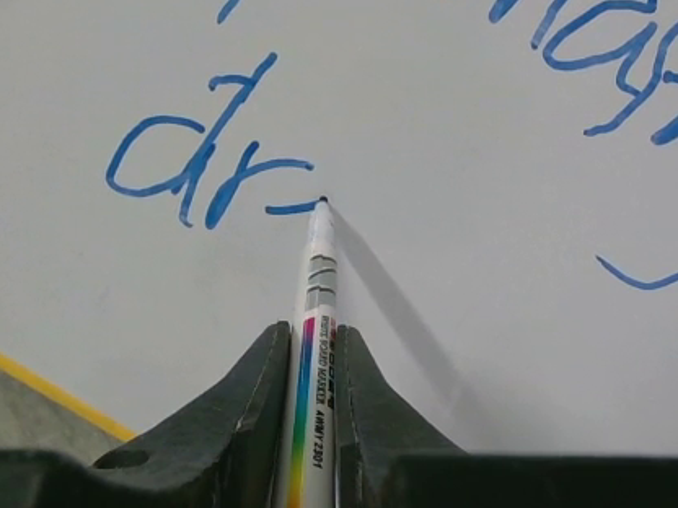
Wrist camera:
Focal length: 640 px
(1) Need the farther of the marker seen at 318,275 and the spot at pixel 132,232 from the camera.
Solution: the spot at pixel 132,232
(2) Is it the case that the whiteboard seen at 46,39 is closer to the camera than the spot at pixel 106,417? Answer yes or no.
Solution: yes
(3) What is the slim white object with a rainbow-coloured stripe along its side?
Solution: It is a whiteboard marker.
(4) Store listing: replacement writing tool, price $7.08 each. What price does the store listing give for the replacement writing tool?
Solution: $7.08 each
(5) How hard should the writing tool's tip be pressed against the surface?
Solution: Lightly, to avoid squashing the tip.
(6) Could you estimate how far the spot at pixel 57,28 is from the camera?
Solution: ~199 mm
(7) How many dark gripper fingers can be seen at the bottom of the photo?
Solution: There are two dark gripper fingers.
